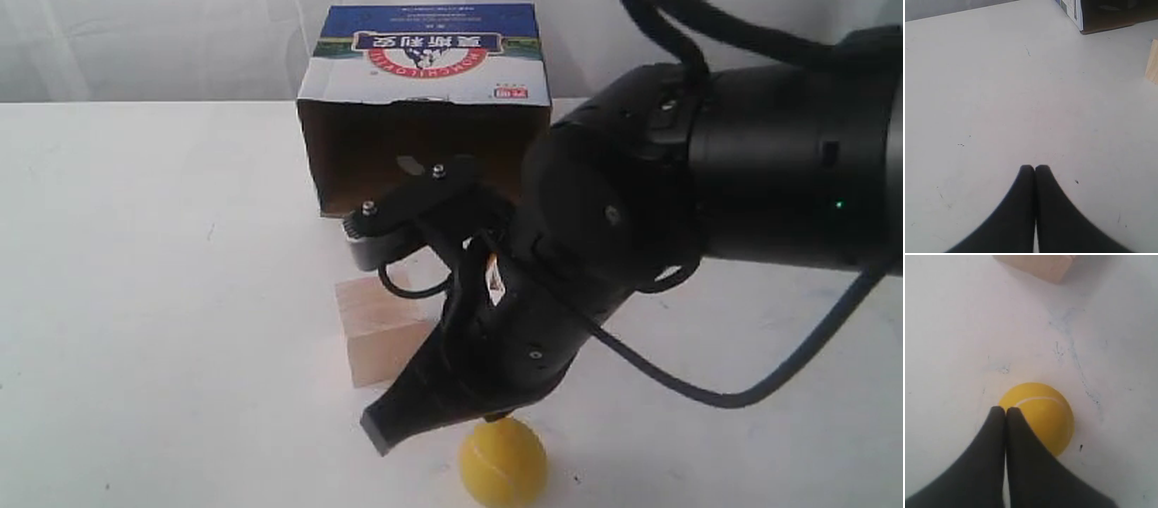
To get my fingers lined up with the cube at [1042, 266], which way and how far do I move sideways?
right by 2.9 centimeters
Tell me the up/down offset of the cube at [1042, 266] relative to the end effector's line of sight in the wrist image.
up by 7.7 centimeters
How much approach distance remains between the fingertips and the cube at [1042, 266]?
11.5 centimeters
